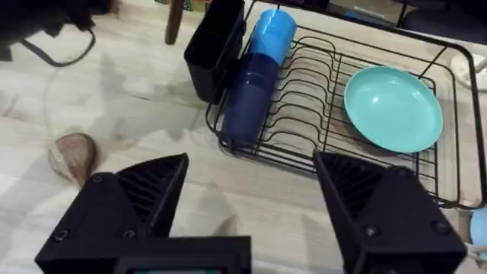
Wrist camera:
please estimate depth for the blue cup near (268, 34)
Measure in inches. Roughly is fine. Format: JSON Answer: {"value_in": 19}
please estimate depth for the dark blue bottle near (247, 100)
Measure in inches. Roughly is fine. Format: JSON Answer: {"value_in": 17}
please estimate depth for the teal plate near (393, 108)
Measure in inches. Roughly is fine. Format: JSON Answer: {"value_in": 20}
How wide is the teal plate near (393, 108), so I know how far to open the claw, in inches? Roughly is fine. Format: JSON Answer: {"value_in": 7}
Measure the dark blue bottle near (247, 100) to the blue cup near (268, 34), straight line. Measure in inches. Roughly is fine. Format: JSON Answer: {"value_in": 5}
